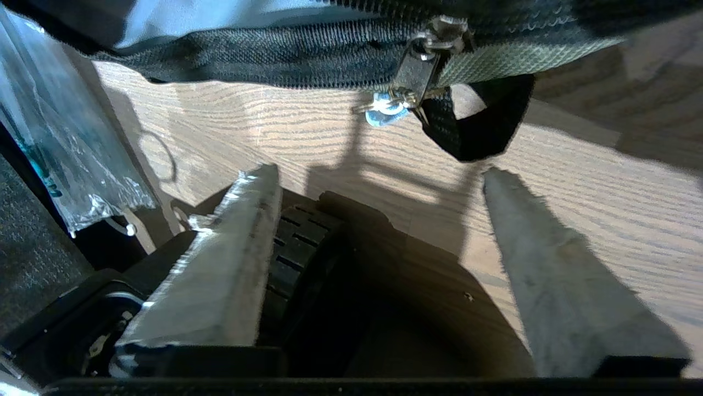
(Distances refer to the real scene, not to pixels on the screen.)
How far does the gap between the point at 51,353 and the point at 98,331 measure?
2.9 cm

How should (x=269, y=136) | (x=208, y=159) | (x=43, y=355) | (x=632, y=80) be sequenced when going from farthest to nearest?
(x=208, y=159) > (x=269, y=136) > (x=43, y=355) > (x=632, y=80)

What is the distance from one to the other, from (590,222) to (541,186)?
0.043 meters

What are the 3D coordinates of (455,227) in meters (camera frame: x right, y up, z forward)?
(0.091, -0.025, 0.317)

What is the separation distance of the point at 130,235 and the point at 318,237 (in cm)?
66.9

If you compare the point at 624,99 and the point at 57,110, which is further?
the point at 57,110

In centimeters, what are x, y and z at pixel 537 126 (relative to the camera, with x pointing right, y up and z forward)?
(12.0, 4.8, 23.1)

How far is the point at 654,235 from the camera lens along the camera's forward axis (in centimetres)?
23.7

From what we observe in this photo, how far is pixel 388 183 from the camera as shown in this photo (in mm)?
322

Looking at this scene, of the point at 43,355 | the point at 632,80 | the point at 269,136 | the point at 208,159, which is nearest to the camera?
the point at 632,80

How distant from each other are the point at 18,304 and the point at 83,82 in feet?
1.383

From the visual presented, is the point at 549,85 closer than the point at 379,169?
Yes

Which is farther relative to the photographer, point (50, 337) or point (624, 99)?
point (50, 337)

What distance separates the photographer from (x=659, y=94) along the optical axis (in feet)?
0.627

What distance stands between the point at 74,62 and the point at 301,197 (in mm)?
350

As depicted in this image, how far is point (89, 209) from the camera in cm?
58.0

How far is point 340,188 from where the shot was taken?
0.358 metres

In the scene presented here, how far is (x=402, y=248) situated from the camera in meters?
0.371

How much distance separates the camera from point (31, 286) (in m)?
0.614

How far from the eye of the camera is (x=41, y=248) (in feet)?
1.993

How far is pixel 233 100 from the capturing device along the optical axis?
13.92 inches

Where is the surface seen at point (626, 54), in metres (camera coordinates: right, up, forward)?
(0.145, 0.077, 0.187)

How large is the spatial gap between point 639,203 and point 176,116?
45.3 cm
